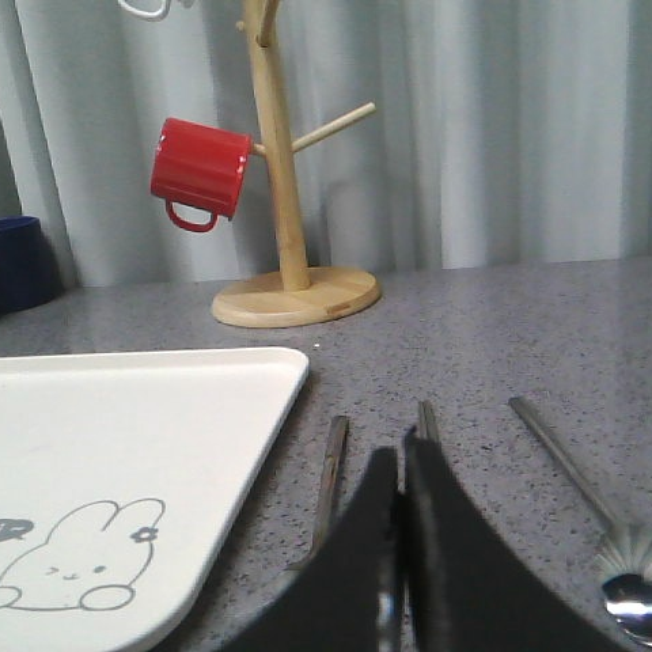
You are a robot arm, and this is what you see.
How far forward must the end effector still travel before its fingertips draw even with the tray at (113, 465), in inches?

around 7.9 inches

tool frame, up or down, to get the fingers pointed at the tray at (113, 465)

down

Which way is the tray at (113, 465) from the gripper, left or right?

left

